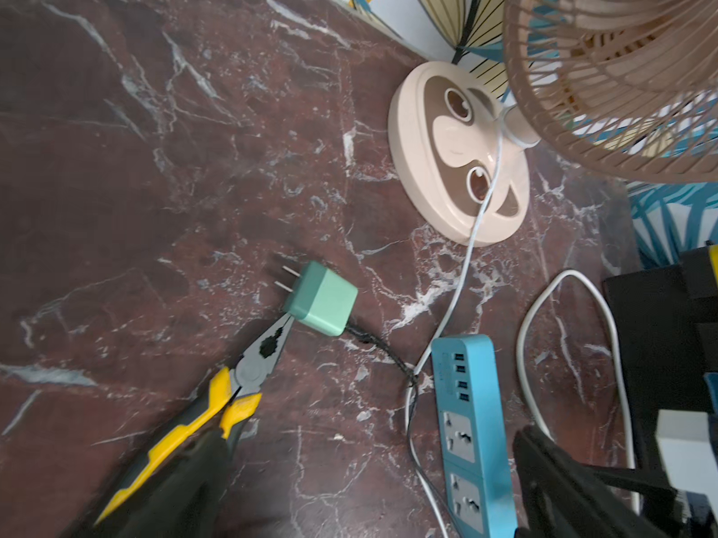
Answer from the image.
Relative to the point where the closed fingertips meet, find the position of the light-blue power strip along the camera axes x right, y down, z forward. Give the answer in meters. -> [0.087, 0.104, 0.151]
In meters, what are the coordinates of the pale-green plug adapter in a camera-aligned frame (x right, y down, z forward) whose origin is the gripper's fingertip point? -> [-0.036, -0.028, 0.131]
